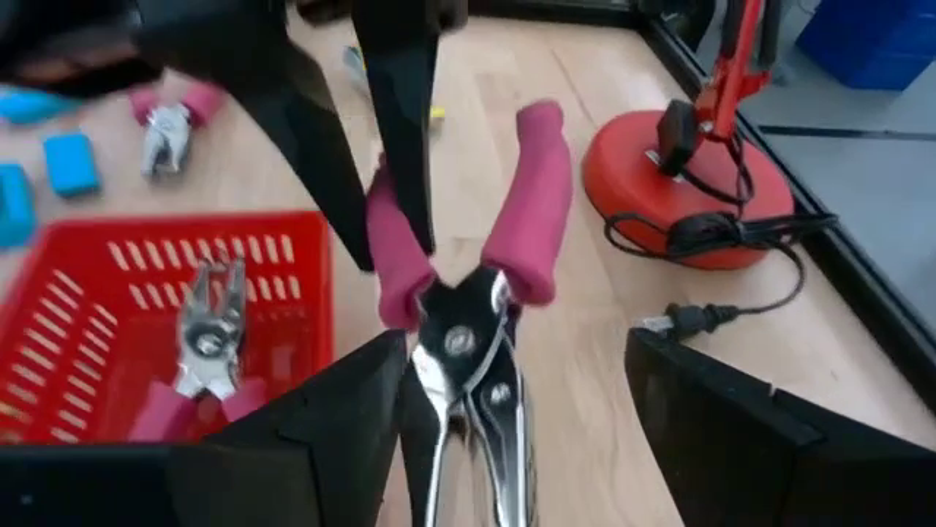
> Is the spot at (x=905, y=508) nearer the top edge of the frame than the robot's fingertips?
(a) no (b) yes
(a) no
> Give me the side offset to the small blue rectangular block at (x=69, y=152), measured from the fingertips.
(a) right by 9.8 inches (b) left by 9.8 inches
(b) left by 9.8 inches
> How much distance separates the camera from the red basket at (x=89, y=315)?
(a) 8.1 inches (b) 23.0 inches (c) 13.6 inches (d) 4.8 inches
(a) 8.1 inches
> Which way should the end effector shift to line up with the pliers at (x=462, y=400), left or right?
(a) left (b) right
(a) left
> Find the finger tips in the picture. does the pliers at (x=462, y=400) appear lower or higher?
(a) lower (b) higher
(a) lower
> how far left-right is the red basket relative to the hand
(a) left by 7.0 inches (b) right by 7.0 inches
(a) left by 7.0 inches
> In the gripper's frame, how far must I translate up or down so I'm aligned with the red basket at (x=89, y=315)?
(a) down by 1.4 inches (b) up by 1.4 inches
(a) down by 1.4 inches
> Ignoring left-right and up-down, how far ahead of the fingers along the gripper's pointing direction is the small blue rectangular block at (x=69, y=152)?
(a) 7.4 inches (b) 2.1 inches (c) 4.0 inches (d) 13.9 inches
(a) 7.4 inches
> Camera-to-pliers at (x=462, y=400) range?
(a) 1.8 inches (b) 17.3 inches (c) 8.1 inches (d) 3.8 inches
(d) 3.8 inches
